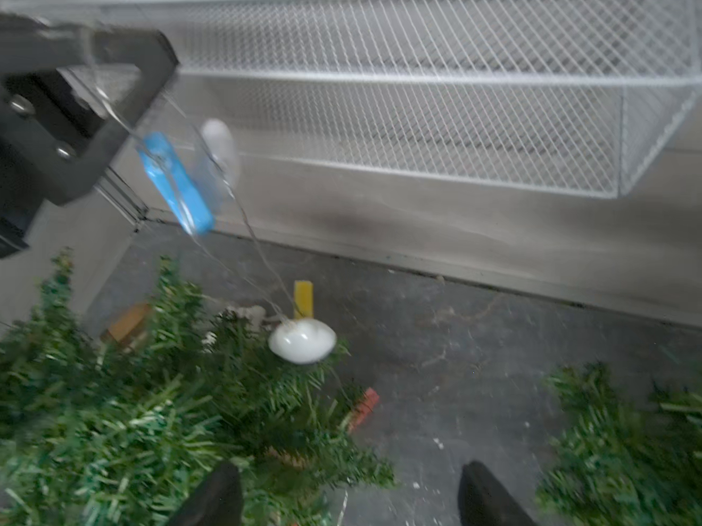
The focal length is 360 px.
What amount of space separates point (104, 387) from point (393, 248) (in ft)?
1.458

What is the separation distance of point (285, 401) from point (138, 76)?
0.219 meters

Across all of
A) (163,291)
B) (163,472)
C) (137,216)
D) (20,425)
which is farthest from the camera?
(137,216)

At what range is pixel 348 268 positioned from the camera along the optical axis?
1.879 ft

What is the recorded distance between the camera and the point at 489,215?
448 millimetres

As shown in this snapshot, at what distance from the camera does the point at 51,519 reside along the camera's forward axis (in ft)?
0.627

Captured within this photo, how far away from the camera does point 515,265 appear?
1.661 feet

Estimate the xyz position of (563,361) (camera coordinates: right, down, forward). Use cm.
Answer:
(27.2, 11.8, 45.1)

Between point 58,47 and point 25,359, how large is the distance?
12.5 cm

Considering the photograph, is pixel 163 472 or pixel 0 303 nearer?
pixel 163 472

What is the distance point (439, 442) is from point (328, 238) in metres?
0.338

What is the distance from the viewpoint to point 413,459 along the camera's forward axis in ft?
1.406

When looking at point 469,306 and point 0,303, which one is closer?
point 469,306

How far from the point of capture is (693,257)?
1.285 ft

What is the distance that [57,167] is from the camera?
0.161m

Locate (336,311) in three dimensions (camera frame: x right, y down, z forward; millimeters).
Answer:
(-23, 70, 540)

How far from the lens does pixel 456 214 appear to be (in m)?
0.465

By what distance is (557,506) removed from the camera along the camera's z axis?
0.230 meters

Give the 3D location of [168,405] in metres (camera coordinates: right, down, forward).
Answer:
(-0.096, 0.071, 0.188)

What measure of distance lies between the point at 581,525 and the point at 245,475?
21.3 centimetres

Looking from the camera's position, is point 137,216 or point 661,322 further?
point 137,216

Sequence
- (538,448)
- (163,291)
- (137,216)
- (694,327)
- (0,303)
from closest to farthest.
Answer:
(163,291)
(538,448)
(694,327)
(0,303)
(137,216)

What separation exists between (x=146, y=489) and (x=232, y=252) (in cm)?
47.7
